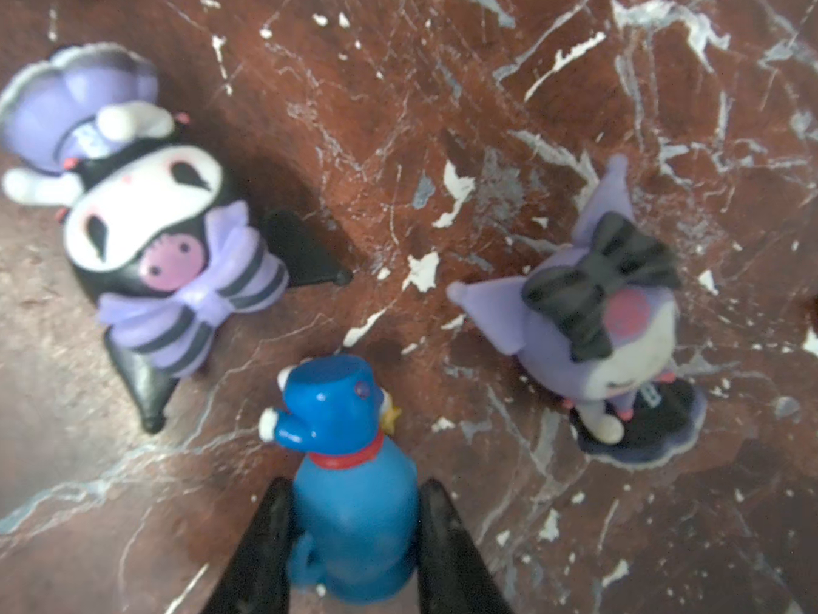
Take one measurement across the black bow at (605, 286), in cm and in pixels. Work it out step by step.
True size ≈ 2.7 cm
Endpoints: (558, 327), (658, 241)
Size in pixels = sqrt((658 - 558)^2 + (327 - 241)^2) = 132 px
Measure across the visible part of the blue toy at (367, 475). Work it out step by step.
True size ≈ 2.6 cm
Endpoints: (293, 490), (415, 466)
Size in pixels = sqrt((415 - 293)^2 + (490 - 466)^2) = 124 px
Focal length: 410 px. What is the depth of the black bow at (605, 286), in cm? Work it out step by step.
Distance from the camera = focal length * true size / size in pixels = 410 * 2.7 / 132 = 8.4 cm
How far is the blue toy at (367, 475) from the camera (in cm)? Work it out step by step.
Distance from the camera = focal length * true size / size in pixels = 410 * 2.6 / 124 = 8.6 cm
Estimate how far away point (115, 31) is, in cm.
9.8
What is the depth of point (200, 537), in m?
0.105
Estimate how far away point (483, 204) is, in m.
0.116
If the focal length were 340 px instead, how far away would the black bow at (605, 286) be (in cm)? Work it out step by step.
Distance from the camera = focal length * true size / size in pixels = 340 * 2.7 / 132 = 7.0 cm
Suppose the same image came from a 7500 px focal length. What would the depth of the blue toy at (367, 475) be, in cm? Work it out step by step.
Distance from the camera = focal length * true size / size in pixels = 7500 * 2.6 / 124 = 157.3 cm
